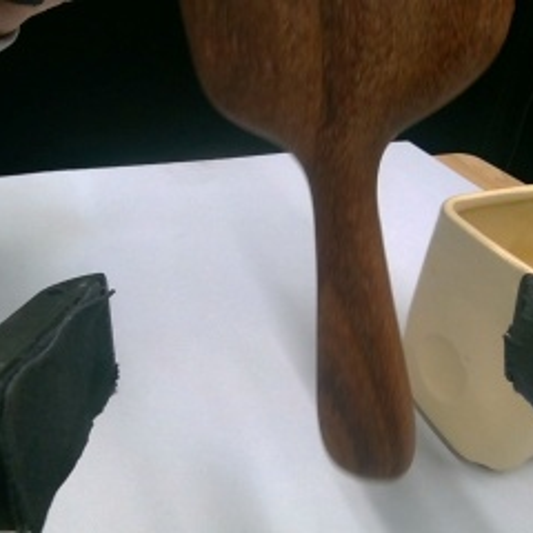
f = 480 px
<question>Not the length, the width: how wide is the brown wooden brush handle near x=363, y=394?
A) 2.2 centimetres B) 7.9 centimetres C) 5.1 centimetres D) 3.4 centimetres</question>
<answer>A) 2.2 centimetres</answer>
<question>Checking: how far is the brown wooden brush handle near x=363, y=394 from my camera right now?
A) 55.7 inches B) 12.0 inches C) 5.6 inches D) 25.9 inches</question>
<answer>C) 5.6 inches</answer>
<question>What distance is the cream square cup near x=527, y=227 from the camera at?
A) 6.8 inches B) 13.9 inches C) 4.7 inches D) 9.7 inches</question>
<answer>D) 9.7 inches</answer>
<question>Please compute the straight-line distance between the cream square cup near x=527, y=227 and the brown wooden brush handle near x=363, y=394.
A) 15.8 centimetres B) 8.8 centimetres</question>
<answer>A) 15.8 centimetres</answer>
